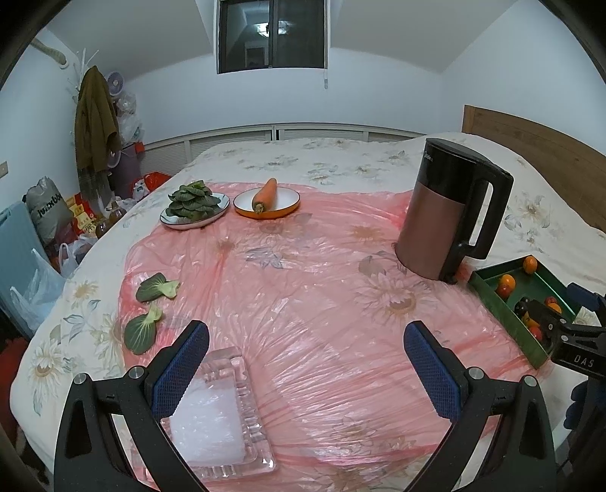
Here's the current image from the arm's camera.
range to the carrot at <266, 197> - 526 millimetres
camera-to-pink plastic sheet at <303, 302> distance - 321 millimetres
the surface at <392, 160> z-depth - 1045 millimetres
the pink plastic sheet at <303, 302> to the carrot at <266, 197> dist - 301 millimetres
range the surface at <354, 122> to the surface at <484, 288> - 1949 millimetres
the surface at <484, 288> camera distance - 310 millimetres
